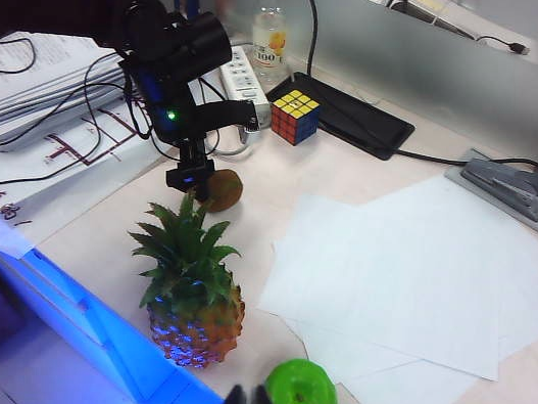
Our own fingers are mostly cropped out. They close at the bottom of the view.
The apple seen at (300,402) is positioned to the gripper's right.
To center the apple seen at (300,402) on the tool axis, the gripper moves 0.013 metres right and 0.323 metres down.
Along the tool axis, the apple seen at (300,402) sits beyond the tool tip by 0.233 metres.
